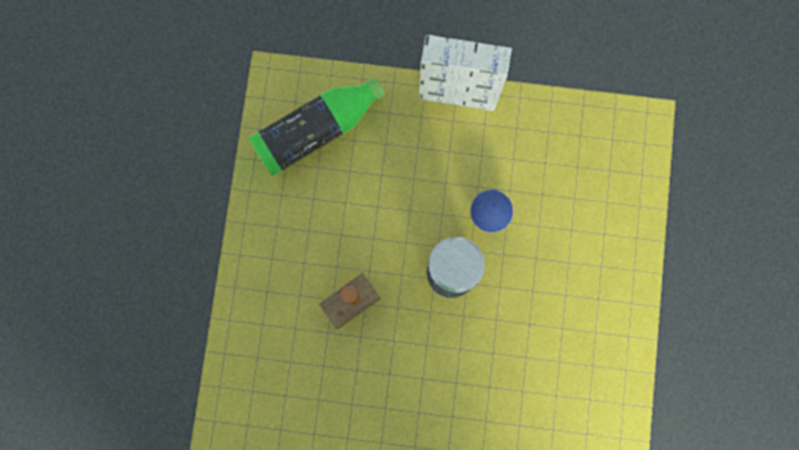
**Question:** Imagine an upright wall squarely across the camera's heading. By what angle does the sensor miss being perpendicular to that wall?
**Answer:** About 9°.

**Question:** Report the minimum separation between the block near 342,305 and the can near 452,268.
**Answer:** About 6.6 cm.

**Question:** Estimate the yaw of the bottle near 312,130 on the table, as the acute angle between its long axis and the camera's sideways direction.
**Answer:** About 32°.

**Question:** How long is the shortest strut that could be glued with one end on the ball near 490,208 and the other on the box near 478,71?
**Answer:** About 11.6 cm.

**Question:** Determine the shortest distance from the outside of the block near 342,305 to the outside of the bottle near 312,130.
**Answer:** About 17.3 cm.

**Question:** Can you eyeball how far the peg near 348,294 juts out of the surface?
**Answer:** About 6.6 cm.

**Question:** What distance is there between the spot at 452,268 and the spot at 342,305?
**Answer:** About 16.6 cm.

